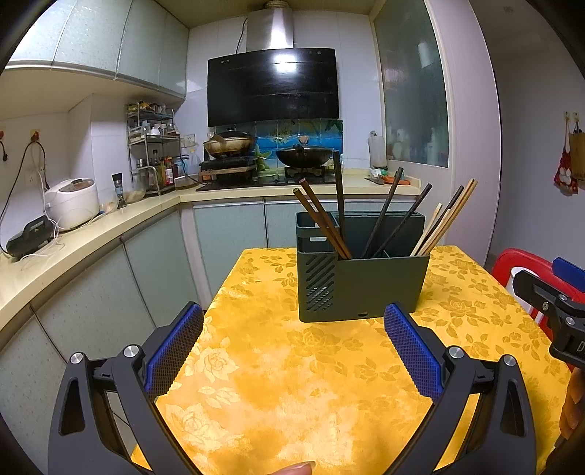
* **depth reading for the surface at <228, 263>:** 115 cm
* **sensor-to-surface at <456, 314> distance:** 32 cm
* **dist the surface at <199, 147> to the surface at <228, 263>:** 91 cm
* **camera depth of the surface at <344, 247>:** 30 cm
* **farther from camera (the surface at <199, 147> vs the surface at <377, 216>):** The surface at <199, 147>
* **nearer to lens (the surface at <289, 55> / the surface at <215, 350>):** The surface at <215, 350>
* **3D dist the surface at <377, 216> to the surface at <344, 247>:** 8 cm
* **range the surface at <456, 314> to the surface at <215, 350>:** 42 cm
